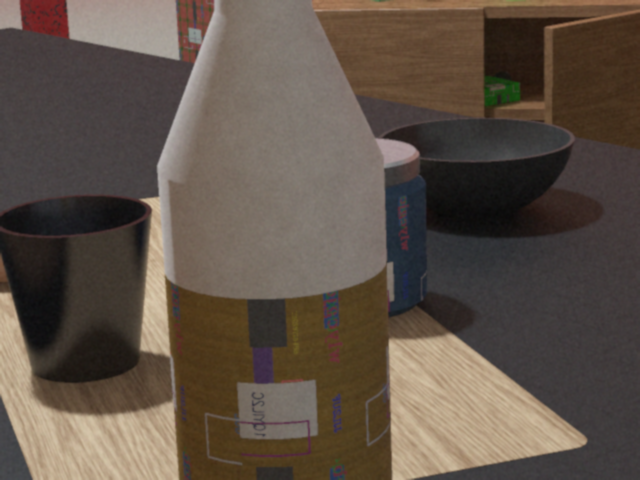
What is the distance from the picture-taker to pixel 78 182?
1.26 meters

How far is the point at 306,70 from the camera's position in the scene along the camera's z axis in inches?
18.95

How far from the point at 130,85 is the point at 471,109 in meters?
0.73

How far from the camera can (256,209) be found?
1.558 feet

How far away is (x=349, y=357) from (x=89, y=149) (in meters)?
0.91

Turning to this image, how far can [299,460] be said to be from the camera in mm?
500

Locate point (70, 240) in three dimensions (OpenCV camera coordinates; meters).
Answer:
(-0.130, 0.000, 0.790)

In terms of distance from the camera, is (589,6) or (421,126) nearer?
(421,126)

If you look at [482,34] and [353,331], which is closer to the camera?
[353,331]

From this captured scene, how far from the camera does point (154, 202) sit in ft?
3.89

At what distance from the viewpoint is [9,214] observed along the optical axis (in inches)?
33.23

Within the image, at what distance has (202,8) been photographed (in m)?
5.75

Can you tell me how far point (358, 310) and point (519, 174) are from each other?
0.59 metres

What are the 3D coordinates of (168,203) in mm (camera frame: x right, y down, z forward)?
(-49, -12, 494)

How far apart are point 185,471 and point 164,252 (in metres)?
0.08

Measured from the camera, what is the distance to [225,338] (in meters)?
0.49

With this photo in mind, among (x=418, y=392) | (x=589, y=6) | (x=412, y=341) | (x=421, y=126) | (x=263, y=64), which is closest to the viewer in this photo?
(x=263, y=64)

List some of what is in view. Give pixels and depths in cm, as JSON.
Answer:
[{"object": "cup", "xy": [78, 282], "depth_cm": 80.0}]
